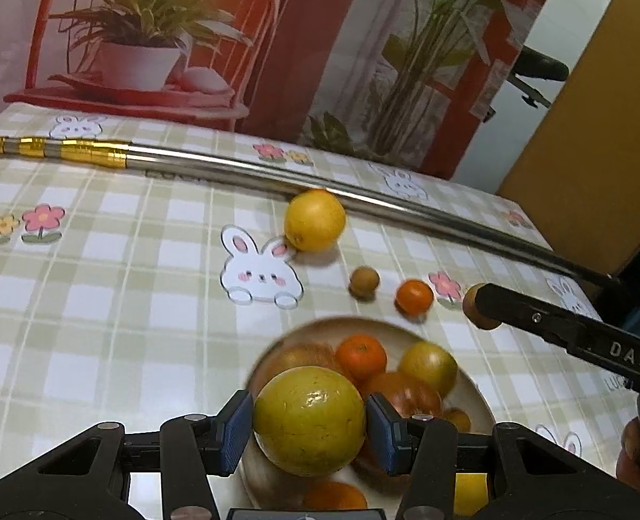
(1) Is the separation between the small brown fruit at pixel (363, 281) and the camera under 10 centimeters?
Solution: Nope
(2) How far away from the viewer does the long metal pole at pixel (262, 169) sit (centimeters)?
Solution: 41.6 centimeters from the camera.
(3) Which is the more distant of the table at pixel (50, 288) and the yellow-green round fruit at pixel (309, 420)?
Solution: The table is further away.
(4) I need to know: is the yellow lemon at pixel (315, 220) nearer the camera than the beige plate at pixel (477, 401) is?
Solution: Nope
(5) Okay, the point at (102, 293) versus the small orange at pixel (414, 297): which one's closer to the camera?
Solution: That would be the point at (102, 293).
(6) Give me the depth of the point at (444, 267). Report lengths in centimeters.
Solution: The depth is 45.0 centimeters.
